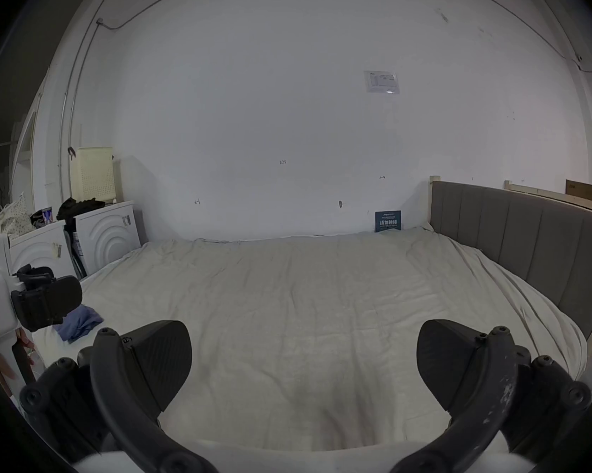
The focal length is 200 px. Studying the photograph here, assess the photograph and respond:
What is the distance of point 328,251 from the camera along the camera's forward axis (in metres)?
0.935

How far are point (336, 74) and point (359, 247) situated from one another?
41.81 inches

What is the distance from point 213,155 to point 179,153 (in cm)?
30.1

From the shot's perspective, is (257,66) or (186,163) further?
(186,163)

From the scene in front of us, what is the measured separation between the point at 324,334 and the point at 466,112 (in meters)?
1.652

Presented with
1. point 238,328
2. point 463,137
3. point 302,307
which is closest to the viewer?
point 238,328

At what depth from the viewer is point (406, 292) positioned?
0.539 m

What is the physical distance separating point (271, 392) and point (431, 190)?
1273 mm

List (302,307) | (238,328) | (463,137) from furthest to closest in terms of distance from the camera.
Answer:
(463,137)
(302,307)
(238,328)

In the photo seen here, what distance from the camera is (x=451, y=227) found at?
0.826m

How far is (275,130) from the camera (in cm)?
111.8

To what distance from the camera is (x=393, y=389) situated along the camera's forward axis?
27.4 cm

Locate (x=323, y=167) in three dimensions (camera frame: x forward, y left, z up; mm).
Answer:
(1159, -165, 417)

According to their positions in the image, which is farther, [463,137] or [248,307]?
[463,137]

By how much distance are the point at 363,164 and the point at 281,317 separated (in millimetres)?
1002

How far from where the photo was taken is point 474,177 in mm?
1026

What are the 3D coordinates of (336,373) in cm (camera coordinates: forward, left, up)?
(33.5, -7.7, -27.3)

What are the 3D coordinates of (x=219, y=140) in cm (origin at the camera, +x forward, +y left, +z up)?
(116.5, 51.2, 62.5)

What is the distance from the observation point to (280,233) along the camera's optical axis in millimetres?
1304

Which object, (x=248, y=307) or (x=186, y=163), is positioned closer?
(x=248, y=307)

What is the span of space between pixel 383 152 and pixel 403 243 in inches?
22.91

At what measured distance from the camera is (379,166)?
3.664ft

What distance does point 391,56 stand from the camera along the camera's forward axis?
0.863 meters
